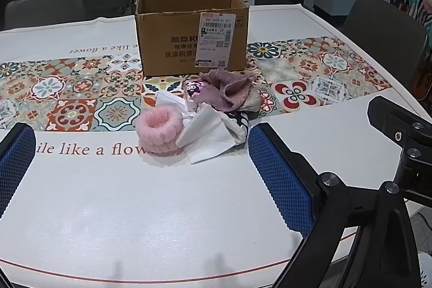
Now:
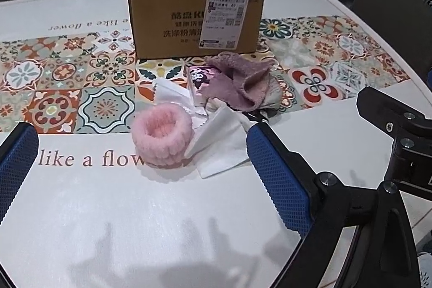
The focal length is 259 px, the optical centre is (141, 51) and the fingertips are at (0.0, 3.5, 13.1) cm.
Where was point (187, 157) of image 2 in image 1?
[179, 146]
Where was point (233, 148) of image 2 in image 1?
[216, 140]
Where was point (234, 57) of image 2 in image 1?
[221, 71]
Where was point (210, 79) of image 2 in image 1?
[201, 89]
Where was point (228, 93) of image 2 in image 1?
[214, 99]
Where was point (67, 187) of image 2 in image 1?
[82, 170]
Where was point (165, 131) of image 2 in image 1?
[163, 127]
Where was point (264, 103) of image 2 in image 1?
[244, 106]
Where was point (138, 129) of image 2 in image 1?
[140, 125]
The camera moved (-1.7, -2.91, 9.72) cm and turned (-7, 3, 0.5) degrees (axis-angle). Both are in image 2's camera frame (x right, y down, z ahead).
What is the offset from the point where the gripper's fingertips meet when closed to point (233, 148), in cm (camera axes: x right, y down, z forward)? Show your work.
In image 1: (216, 140)
Lens distortion: large, but it has little effect on this depth
With the camera's turn undone = (216, 140) rotated by (7, -3, -0.5) degrees = (200, 104)
Disparity in y = 104 − 148 = -44 px
Pixels from centre = 104 − 51 = 53 px
Depth = (focal length × move down − pixels from centre × move ahead) ÷ disparity = (259 × (-2.91) − 53 × 9.72) ÷ (-44) = (-753.69 − 515.16) ÷ (-44) = -1268.85 ÷ (-44) = 28.8 cm
Right of the camera ≈ 11.2 cm
Down from the camera ≈ 11.8 cm
Offset = (right, down, depth) − fingertips = (11.2, 11.8, 28.8) − (0.0, 3.5, 13.1) = (11.2, 8.3, 15.7) cm
Would closing now pinch that exact spot? no
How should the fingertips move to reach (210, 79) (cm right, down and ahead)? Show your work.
In image 1: (201, 89)
Lens distortion: small
With the camera's turn undone = (201, 89) rotated by (7, -3, -0.5) degrees = (187, 56)
Disparity in x = 187 − 210 = -23 px
Pixels from centre = 187 − 141 = 46 px
Depth = (focal length × move right − pixels from centre × move ahead) ÷ disparity = (259 × (-1.7) − 46 × 9.72) ÷ (-23) = (-440.3 − 447.12) ÷ (-23) = -887.42 ÷ (-23) = 38.6 cm
Right of the camera ≈ 10.6 cm
Down from the camera ≈ 4.3 cm
Offset = (right, down, depth) − fingertips = (10.6, 4.3, 38.6) − (0.0, 3.5, 13.1) = (10.6, 0.8, 25.5) cm
Would closing now pinch that exact spot? no
